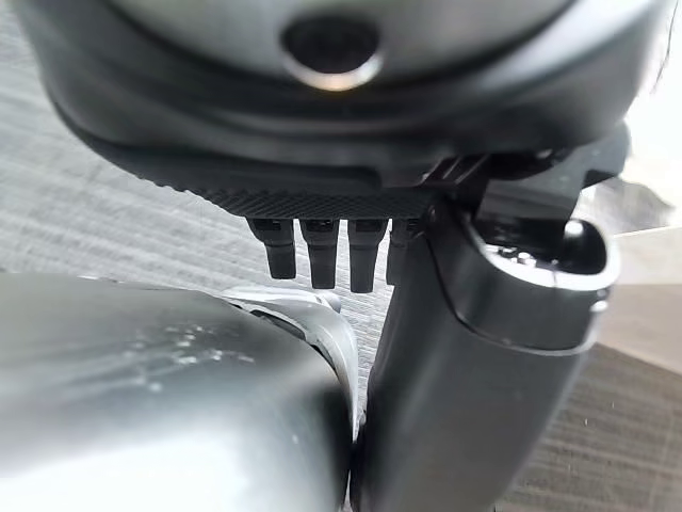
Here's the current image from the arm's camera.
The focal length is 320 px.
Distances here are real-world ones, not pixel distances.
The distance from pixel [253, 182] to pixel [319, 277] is 10 centimeters.
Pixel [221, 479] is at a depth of 6 centimeters.
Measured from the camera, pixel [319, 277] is 16 centimeters away.
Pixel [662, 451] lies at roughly 71 centimeters from the camera.
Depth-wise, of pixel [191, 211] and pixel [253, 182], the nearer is pixel [253, 182].
